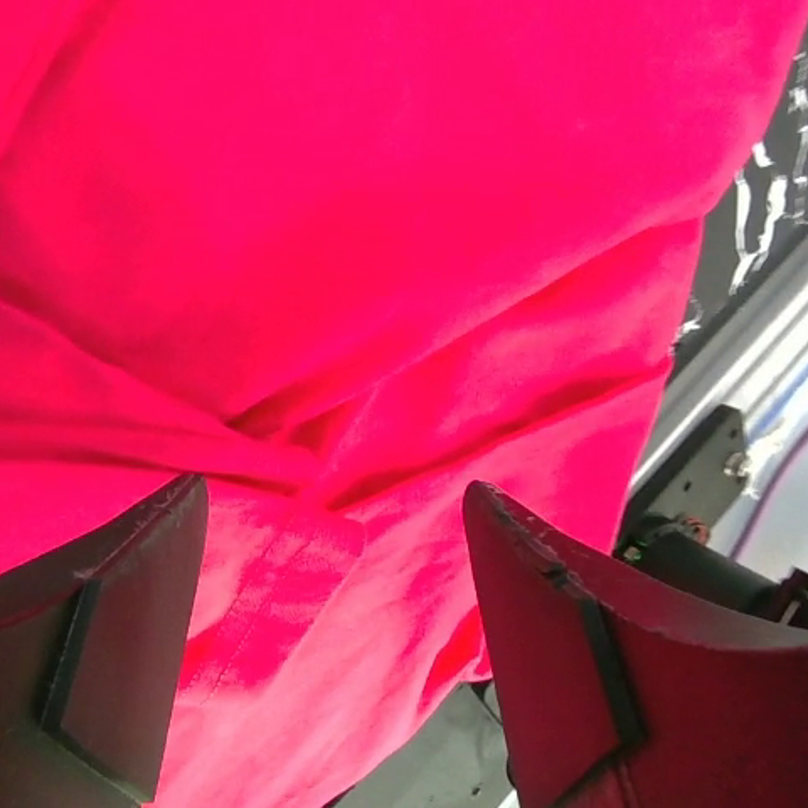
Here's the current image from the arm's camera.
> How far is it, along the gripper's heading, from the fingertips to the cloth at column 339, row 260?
roughly 63mm
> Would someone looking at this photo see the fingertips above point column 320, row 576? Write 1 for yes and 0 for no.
1
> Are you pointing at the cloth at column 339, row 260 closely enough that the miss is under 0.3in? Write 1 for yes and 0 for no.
0
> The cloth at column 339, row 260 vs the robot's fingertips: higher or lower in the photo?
higher
